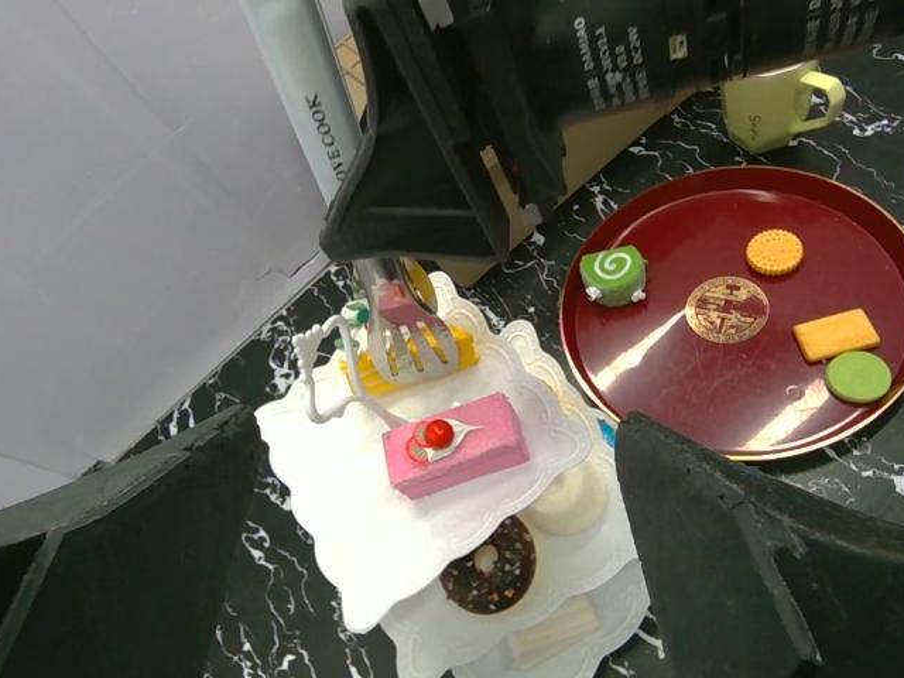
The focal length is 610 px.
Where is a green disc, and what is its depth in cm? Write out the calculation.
Pixel: (858, 370)
Edges: (858, 352), (858, 403)
Apparent size = 403 - 352 = 51 px
Actual size ~ 4.3 cm
Depth = focal length * actual size / apparent size = 610 * 4.3 / 51 = 51.4 cm
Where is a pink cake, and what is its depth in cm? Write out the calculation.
Pixel: (458, 445)
Edges: (389, 469), (518, 425)
Apparent size = sqrt((518 - 389)**2 + (469 - 425)**2) = 136 px
Actual size ~ 6.5 cm
Depth = focal length * actual size / apparent size = 610 * 6.5 / 136 = 29.2 cm
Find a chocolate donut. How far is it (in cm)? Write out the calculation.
Pixel: (488, 578)
Edges: (456, 604), (533, 544)
Apparent size = sqrt((533 - 456)**2 + (604 - 544)**2) = 98 px
Actual size ~ 6.1 cm
Depth = focal length * actual size / apparent size = 610 * 6.1 / 98 = 38.0 cm
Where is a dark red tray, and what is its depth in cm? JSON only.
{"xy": [728, 384], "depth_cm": 53.0}
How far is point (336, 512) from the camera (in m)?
0.319
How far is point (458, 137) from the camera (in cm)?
17.4
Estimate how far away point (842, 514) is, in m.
0.084
